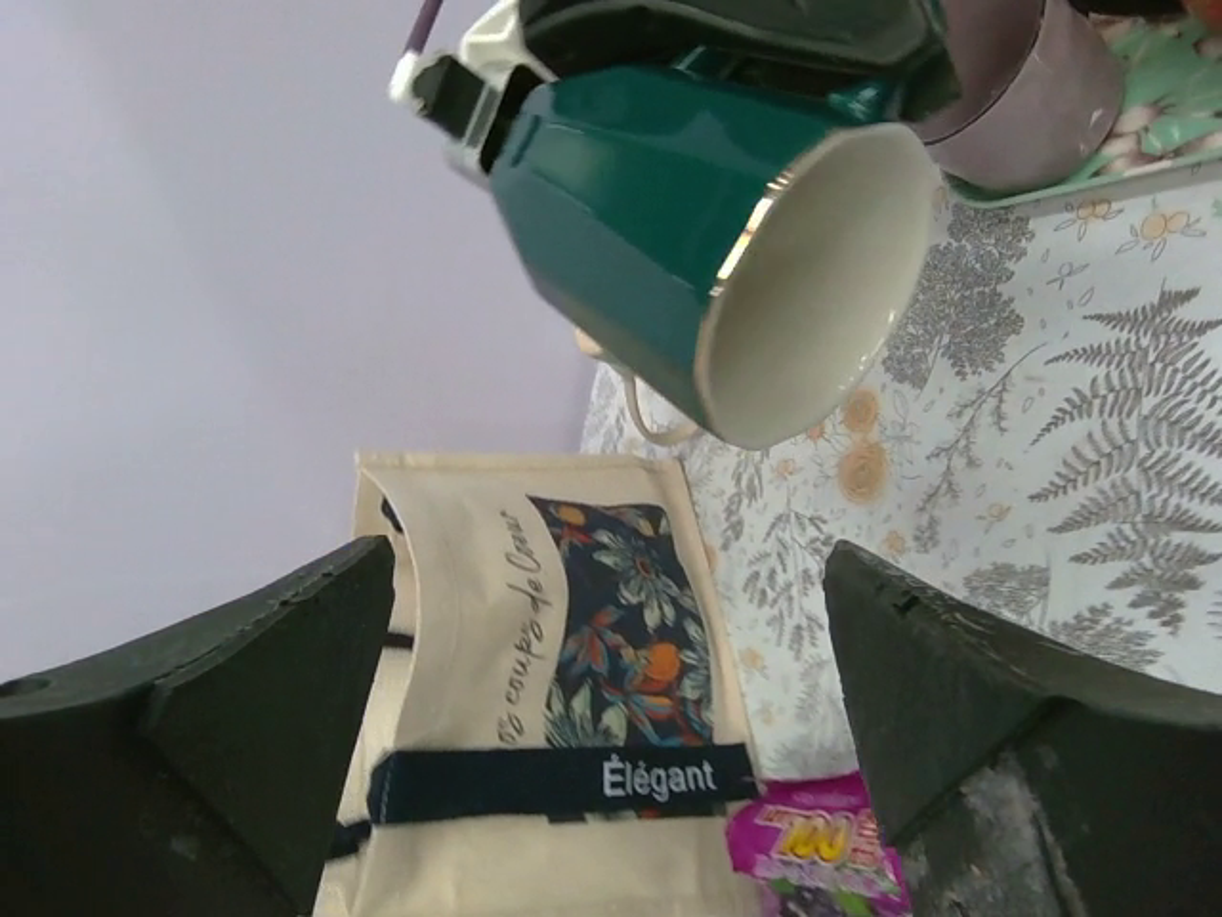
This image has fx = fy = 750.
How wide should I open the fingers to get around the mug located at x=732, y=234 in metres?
0.075
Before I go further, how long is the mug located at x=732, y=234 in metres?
0.114
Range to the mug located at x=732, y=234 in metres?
0.151
